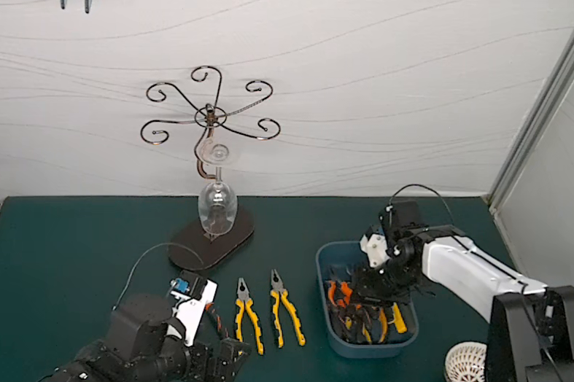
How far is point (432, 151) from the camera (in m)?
1.199
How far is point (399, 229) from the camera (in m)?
0.828
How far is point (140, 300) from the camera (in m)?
0.637
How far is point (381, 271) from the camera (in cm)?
88.2
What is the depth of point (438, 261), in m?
0.712
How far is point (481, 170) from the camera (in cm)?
122.8
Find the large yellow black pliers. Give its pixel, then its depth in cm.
(278, 293), 106.2 cm
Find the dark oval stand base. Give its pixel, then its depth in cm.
(189, 248), 112.6 cm
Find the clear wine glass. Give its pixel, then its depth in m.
(217, 206), 0.994 m
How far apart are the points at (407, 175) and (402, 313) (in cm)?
37.2
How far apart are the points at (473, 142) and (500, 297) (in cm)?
70.8
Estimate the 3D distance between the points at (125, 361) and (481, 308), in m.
0.418
